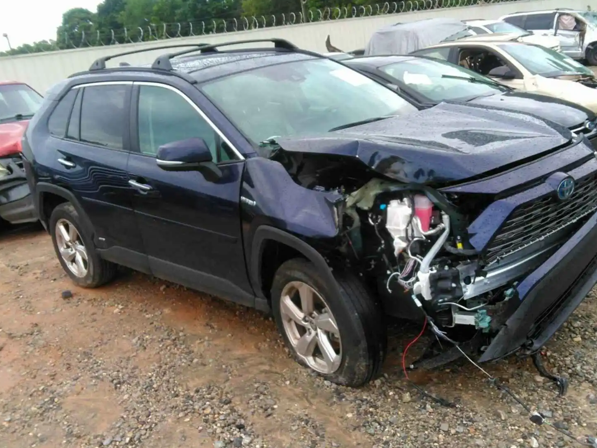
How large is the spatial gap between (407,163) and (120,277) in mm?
3631

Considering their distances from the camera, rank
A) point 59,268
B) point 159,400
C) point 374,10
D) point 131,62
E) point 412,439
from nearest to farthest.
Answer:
1. point 412,439
2. point 159,400
3. point 59,268
4. point 131,62
5. point 374,10

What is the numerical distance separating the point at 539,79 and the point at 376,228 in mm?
5952

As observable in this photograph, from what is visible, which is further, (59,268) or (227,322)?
(59,268)

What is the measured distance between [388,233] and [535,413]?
1181mm

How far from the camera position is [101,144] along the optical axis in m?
4.74

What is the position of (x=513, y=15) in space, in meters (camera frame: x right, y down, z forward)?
(6.58, -6.37, 18.90)

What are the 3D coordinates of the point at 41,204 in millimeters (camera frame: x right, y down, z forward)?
(-2336, -180, 5621)

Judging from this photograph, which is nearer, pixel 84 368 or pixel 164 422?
pixel 164 422

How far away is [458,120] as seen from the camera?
3652 mm

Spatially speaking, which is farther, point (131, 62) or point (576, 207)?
point (131, 62)

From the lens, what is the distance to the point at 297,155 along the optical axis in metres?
3.38

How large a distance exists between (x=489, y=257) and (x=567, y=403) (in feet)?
2.98

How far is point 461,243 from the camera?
2929 mm

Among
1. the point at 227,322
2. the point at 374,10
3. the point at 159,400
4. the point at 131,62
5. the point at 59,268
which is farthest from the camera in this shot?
the point at 374,10

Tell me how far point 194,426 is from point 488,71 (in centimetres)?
728

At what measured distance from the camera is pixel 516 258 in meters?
3.14

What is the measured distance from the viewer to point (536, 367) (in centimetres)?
347

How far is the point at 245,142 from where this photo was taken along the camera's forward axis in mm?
3711

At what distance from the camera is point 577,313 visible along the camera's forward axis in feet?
13.2

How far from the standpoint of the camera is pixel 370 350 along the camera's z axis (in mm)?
3283

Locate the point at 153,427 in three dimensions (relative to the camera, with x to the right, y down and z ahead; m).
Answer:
(-0.81, 1.14, 3.46)

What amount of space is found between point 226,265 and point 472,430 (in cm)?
173
